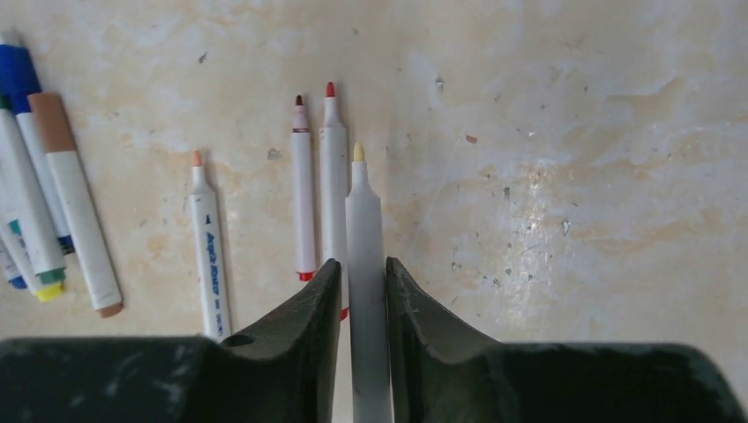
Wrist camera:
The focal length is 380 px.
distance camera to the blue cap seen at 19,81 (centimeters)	19.3
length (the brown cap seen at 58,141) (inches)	1.2
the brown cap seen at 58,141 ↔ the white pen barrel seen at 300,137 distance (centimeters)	13.2
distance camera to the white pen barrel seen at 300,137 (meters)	0.175
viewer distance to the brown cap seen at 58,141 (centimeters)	19.6
